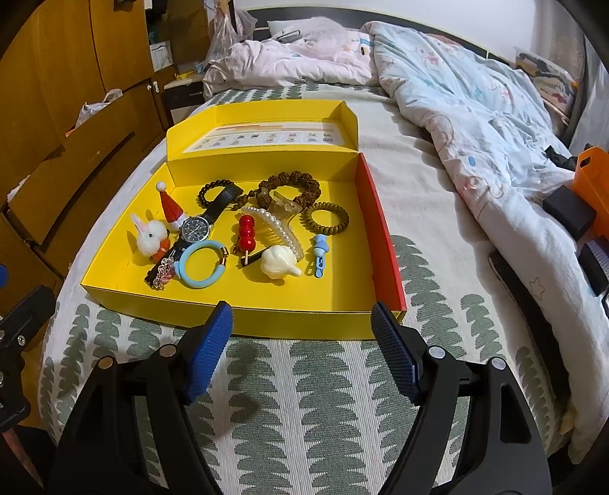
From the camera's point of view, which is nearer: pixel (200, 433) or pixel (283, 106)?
pixel (200, 433)

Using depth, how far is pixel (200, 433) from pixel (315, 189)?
roughly 328 millimeters

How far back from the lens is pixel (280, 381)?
roughly 186 millimeters

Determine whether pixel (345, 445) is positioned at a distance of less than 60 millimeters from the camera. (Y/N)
N

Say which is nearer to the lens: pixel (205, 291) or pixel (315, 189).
pixel (205, 291)

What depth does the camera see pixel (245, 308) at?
roughly 166 millimeters

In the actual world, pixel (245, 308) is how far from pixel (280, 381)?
roughly 81 millimeters

